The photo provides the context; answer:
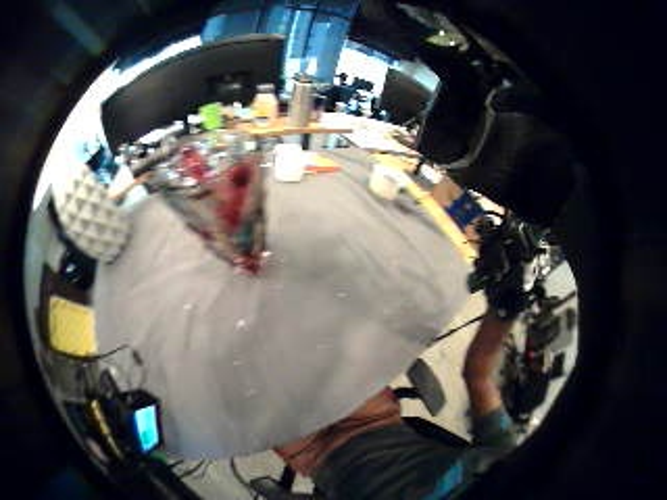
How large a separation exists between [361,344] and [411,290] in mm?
168

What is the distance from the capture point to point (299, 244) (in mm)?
354

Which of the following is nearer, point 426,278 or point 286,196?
point 426,278

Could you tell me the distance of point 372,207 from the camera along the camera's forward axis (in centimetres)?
43.0

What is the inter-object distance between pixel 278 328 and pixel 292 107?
1030 mm

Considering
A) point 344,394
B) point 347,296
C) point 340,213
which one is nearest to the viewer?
point 344,394

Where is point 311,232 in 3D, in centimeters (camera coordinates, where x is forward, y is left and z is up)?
(37.5, -6.0, 5.3)

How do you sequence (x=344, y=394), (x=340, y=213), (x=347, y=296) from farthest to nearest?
(x=340, y=213) → (x=347, y=296) → (x=344, y=394)

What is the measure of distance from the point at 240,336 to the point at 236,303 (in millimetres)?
61

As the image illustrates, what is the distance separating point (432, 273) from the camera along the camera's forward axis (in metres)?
0.302

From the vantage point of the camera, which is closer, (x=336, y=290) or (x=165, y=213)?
(x=336, y=290)

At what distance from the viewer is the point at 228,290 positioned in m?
0.295

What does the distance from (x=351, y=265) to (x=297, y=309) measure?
14.5 centimetres

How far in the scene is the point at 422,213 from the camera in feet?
1.389

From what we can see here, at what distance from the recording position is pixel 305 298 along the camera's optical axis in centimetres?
28.5

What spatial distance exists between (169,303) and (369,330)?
1.266 ft

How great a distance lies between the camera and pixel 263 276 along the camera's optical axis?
312 mm

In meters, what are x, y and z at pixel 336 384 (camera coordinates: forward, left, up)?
(0.199, -0.078, -0.200)

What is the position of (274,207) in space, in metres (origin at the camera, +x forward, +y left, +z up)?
(0.424, 0.032, 0.127)

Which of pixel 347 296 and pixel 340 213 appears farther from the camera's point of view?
pixel 340 213

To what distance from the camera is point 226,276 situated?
0.311 m

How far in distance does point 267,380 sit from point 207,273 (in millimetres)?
230

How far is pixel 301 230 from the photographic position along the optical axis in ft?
1.238
